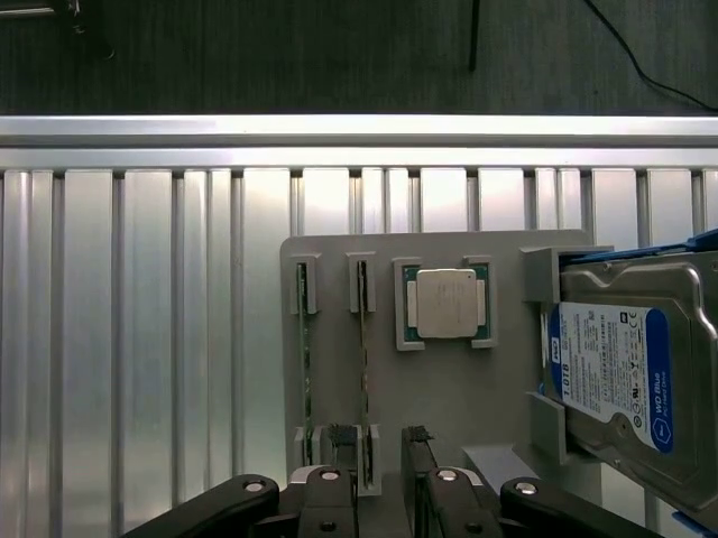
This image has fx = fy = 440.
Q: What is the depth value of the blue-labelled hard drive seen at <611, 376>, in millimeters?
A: 210 mm
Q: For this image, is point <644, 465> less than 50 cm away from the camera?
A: yes
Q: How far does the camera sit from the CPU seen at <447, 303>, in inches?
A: 10.9 in
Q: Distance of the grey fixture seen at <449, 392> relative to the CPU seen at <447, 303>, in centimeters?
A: 6.0 cm
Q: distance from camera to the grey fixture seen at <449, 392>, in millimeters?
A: 288 mm
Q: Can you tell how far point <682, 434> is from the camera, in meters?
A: 0.168 m
